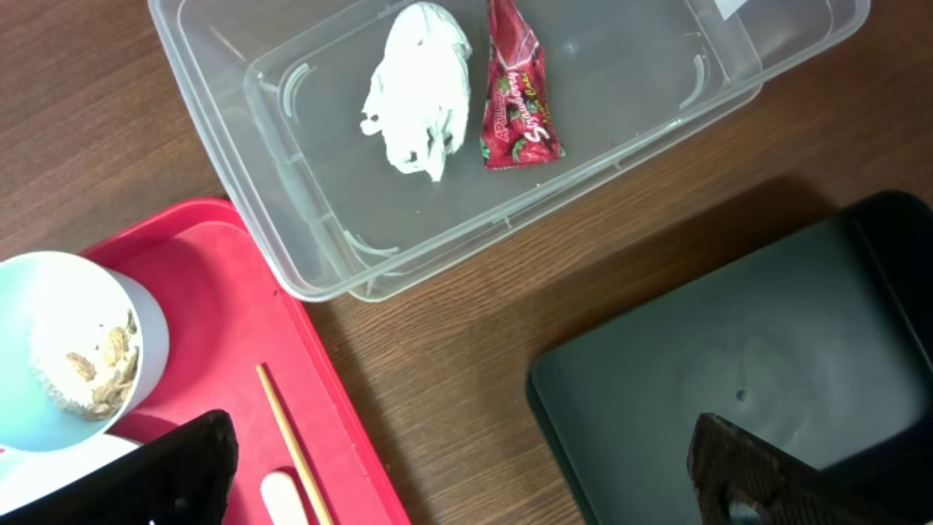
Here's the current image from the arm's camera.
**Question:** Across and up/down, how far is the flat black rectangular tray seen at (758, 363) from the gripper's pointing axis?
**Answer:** Right by 19.9 cm and down by 12.3 cm.

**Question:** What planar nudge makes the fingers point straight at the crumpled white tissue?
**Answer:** Left by 3.1 cm and up by 4.6 cm.

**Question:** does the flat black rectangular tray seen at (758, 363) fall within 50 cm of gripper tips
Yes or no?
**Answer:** Yes.

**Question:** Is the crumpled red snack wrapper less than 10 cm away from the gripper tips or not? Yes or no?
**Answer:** No.

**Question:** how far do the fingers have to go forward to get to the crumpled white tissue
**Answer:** 24.4 cm.

